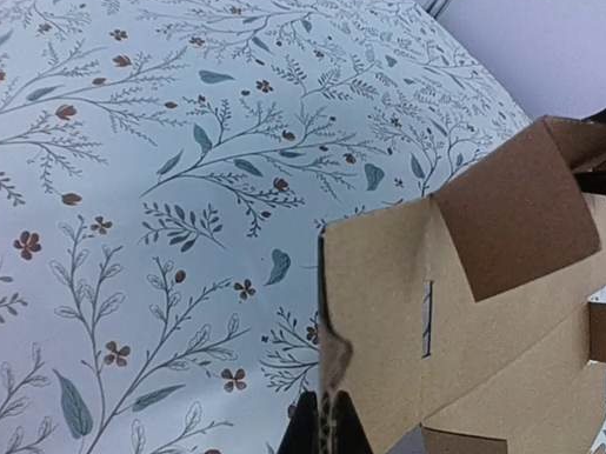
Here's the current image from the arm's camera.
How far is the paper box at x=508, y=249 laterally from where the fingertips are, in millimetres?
right 54 millimetres
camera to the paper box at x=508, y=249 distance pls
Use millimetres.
108 millimetres
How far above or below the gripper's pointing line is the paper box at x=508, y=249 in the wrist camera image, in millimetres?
up 29 millimetres
